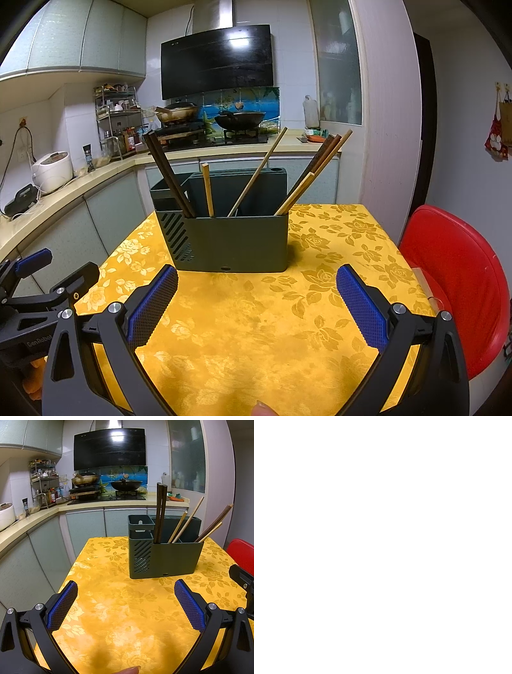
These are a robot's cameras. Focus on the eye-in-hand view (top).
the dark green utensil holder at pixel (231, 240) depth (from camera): 30 centimeters.
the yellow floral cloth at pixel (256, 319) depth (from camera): 25 centimeters.
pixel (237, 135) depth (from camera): 121 centimeters.
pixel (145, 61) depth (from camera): 113 centimeters.
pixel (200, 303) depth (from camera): 28 centimeters.
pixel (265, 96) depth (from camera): 130 centimeters.
